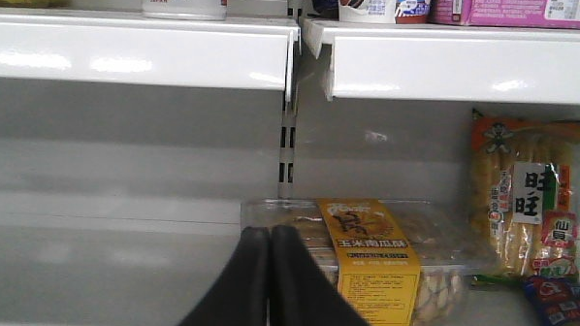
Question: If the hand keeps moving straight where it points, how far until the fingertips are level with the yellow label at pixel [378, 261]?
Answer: I'd say 25.6 cm.

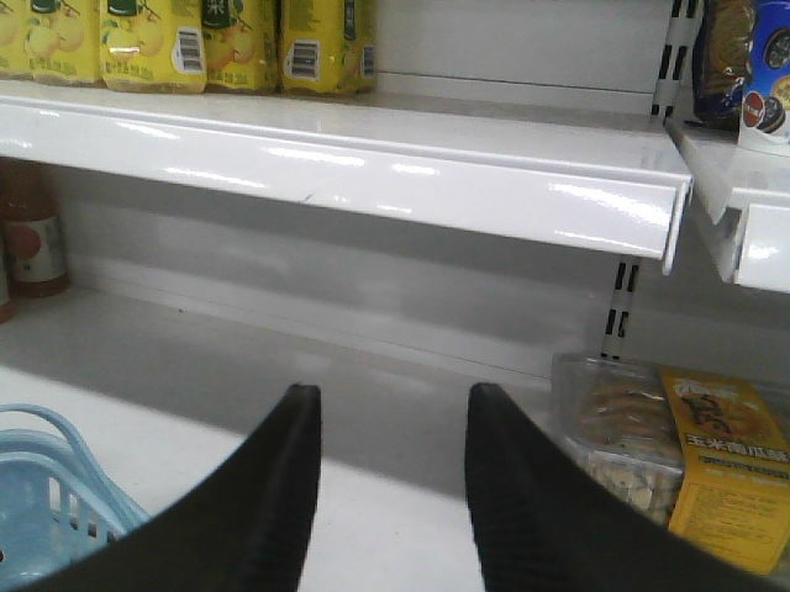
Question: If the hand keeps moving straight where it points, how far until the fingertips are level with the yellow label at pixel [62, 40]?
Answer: I'd say 35.1 cm.

